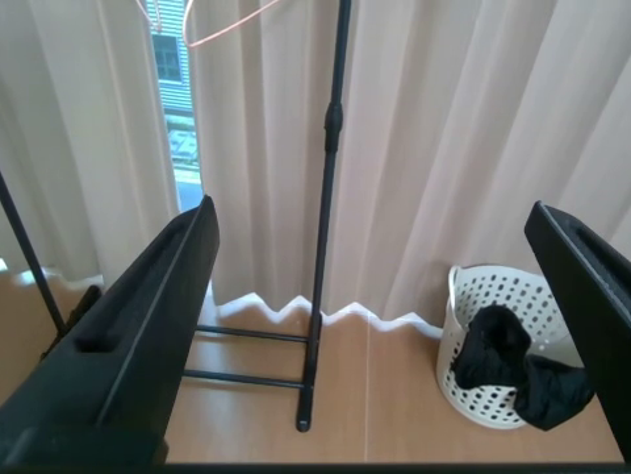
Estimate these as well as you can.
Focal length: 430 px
Question: Depth reading at the spot at pixel (x=397, y=108) in metres?
Answer: 1.02

Question: Depth reading at the spot at pixel (x=200, y=183) in metres?
Answer: 1.17

Question: Depth reading at the spot at pixel (x=204, y=335) in metres?
Answer: 1.39

Question: Depth reading at the spot at pixel (x=310, y=344) in metres?
Answer: 1.23

Question: Depth reading at the spot at pixel (x=303, y=266) in metres?
Answer: 1.39

